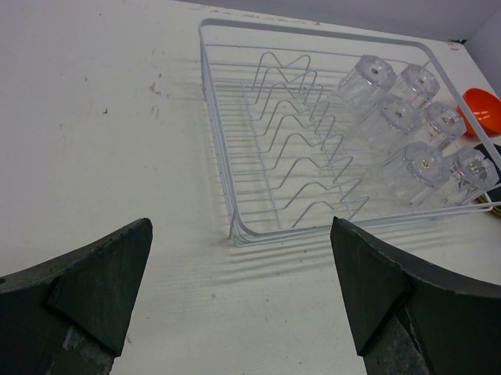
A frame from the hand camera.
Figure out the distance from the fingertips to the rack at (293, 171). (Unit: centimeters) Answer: ~32.9 cm.
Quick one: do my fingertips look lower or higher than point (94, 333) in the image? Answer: Higher.
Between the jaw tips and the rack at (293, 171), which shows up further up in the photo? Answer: The rack at (293, 171).
